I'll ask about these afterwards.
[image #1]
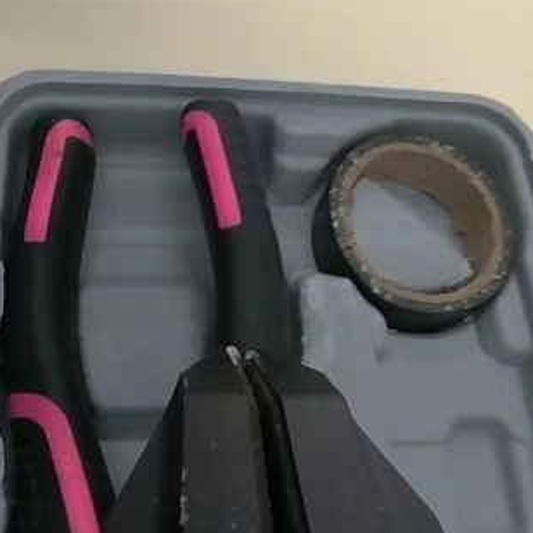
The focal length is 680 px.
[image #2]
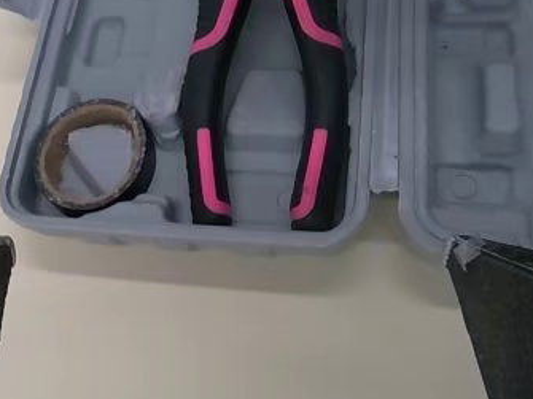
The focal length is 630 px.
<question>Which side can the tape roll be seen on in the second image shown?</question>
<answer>Left</answer>
